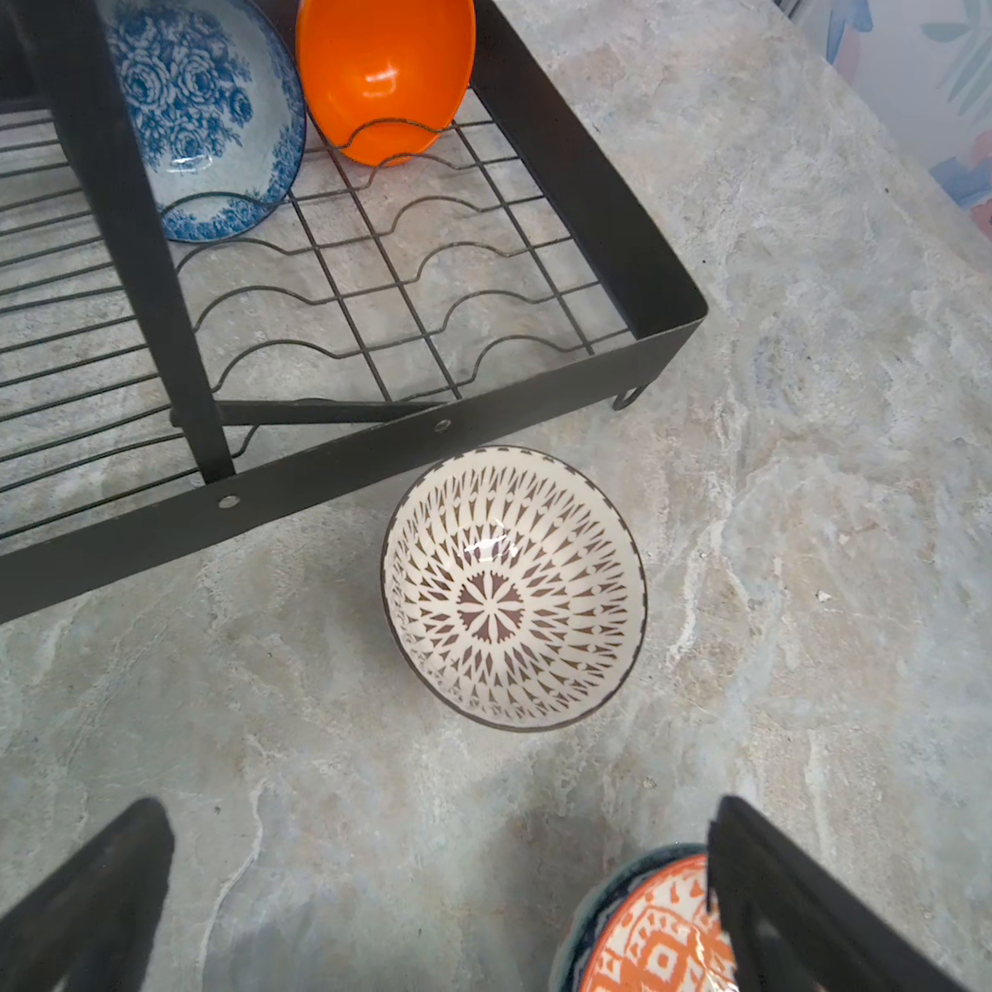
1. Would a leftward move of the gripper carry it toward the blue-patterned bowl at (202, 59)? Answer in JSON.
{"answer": true}
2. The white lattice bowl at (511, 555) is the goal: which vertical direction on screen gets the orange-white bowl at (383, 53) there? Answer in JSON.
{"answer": "down"}
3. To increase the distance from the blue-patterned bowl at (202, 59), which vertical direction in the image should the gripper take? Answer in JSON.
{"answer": "down"}
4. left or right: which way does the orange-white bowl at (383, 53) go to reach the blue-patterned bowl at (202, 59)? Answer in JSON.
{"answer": "left"}
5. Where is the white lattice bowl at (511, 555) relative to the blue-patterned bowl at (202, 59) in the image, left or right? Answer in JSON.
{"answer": "right"}
